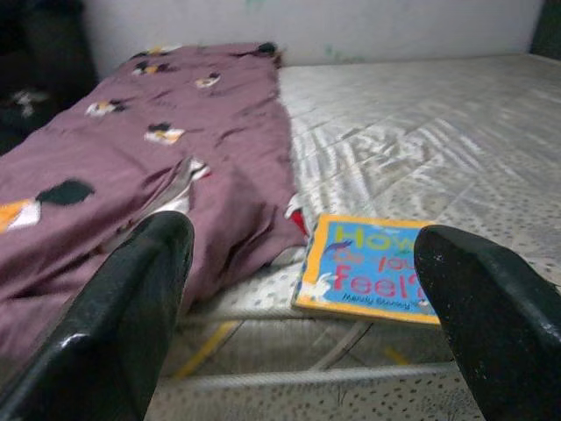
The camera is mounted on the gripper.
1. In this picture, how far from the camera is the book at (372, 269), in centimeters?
approximately 41.3 cm
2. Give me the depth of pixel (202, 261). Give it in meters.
approximately 0.351 m
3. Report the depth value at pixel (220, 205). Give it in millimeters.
approximately 389 mm
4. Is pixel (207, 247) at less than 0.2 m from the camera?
no
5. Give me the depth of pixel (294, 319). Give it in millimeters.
approximately 374 mm
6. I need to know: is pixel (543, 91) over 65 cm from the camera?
yes
